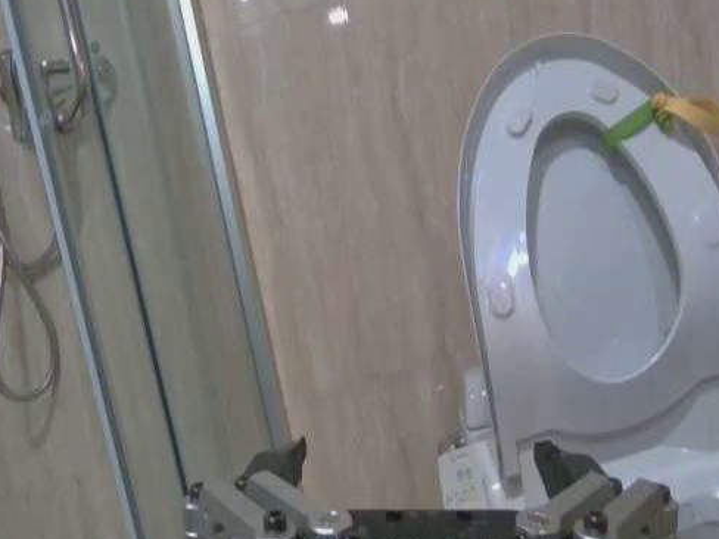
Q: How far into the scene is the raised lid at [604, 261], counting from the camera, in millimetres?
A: 697 mm
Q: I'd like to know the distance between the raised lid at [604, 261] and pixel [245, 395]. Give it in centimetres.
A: 67.7 cm
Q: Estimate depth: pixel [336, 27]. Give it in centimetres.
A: 101.7 cm
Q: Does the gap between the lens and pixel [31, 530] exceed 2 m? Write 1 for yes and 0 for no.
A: 0
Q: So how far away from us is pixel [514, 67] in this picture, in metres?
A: 0.753 m
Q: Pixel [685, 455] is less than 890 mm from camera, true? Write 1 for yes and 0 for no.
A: 1
